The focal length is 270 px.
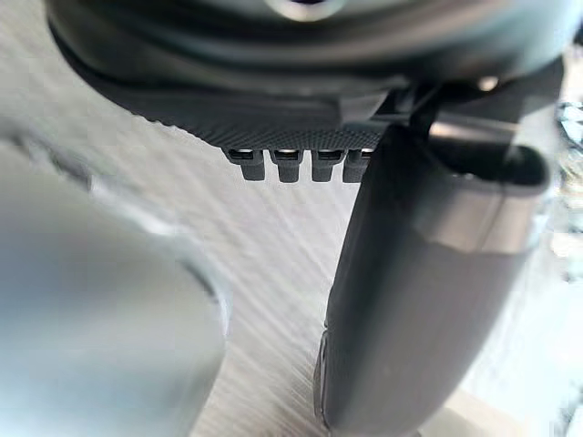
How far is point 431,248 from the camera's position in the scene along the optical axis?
2.02 inches

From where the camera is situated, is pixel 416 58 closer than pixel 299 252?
Yes

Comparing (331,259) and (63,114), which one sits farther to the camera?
(331,259)

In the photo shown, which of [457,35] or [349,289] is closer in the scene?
[457,35]

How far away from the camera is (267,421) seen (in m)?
0.819

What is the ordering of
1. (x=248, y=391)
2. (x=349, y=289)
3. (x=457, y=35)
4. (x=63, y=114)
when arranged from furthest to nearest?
(x=248, y=391), (x=63, y=114), (x=349, y=289), (x=457, y=35)

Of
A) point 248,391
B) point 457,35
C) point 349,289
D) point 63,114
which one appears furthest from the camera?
point 248,391

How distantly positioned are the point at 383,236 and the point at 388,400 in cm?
4.7

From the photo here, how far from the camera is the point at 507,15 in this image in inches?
1.47

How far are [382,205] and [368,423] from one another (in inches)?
2.54

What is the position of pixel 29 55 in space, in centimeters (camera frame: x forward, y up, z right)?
(44.1, 29.8, -46.4)

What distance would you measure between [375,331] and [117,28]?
0.076 meters

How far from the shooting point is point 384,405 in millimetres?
74

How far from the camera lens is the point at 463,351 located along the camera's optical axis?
0.063 metres

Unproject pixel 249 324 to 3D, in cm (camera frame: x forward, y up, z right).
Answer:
(74.0, -25.2, -15.2)

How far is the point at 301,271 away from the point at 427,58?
786 mm

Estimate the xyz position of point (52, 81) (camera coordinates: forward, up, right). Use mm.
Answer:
(464, 262, -439)

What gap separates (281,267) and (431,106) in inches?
29.28

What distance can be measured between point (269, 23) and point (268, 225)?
0.698m

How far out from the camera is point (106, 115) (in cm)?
51.4

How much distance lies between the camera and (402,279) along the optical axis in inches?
2.21

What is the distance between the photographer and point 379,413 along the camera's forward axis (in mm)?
76

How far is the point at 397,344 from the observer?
63mm
